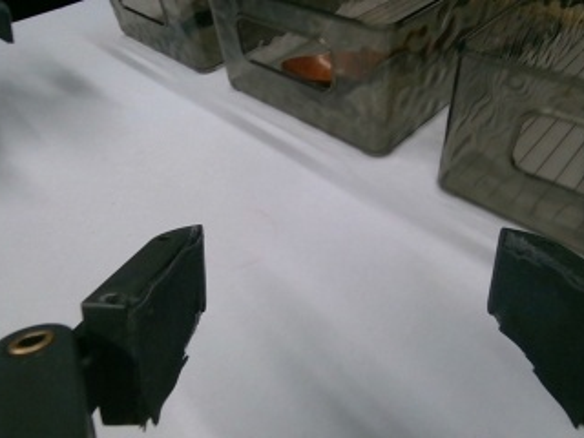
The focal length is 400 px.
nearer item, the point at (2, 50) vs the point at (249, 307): the point at (249, 307)
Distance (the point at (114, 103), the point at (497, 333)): 12.1 inches
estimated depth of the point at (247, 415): 5.7 inches
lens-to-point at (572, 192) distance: 6.1 inches
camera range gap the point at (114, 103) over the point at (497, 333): 6.5 inches
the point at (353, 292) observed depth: 6.8 inches
